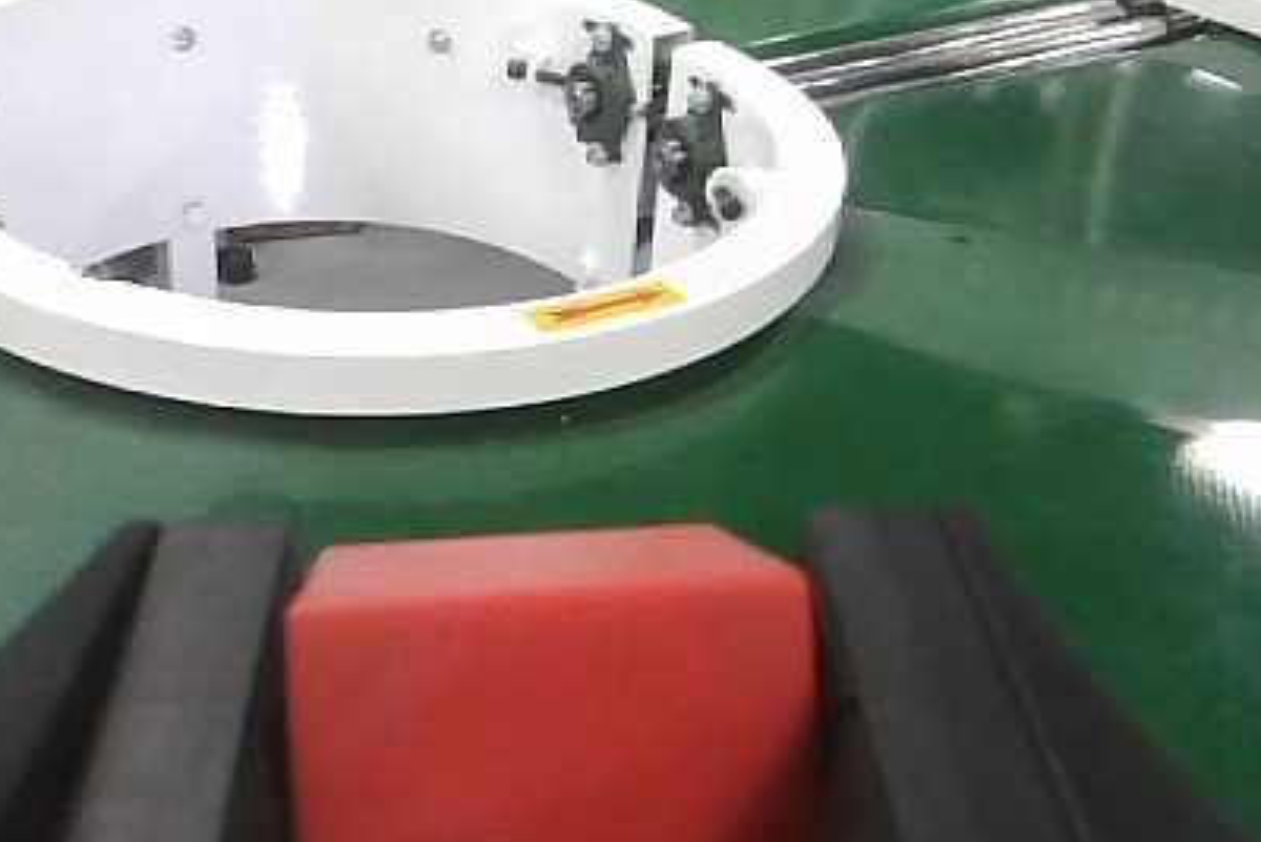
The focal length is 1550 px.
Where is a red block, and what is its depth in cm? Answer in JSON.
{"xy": [556, 764], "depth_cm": 10.7}
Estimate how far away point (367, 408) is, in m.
0.70
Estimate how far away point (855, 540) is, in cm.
11.3
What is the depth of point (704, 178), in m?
1.04
